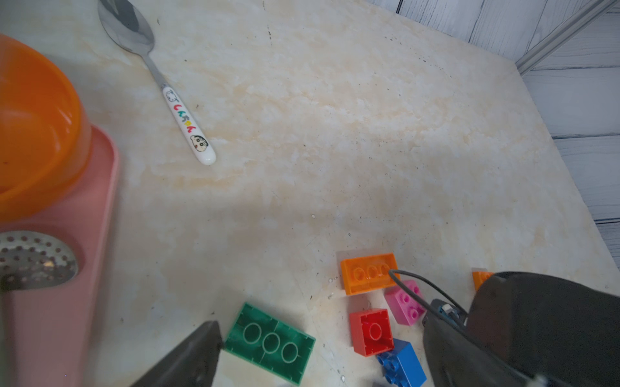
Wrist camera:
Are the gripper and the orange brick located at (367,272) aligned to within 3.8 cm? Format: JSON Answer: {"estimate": false}
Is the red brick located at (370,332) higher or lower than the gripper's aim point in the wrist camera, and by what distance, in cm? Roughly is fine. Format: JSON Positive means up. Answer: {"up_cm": -10}
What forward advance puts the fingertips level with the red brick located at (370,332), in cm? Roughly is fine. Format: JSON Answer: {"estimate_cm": 7}
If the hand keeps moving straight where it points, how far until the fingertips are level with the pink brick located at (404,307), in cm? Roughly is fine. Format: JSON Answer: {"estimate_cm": 9}
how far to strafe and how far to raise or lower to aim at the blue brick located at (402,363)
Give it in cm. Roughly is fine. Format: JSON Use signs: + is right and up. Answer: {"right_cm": 7, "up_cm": -11}
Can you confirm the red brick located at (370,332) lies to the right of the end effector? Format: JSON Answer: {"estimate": true}
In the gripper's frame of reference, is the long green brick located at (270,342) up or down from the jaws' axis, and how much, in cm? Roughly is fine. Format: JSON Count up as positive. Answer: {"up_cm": -8}
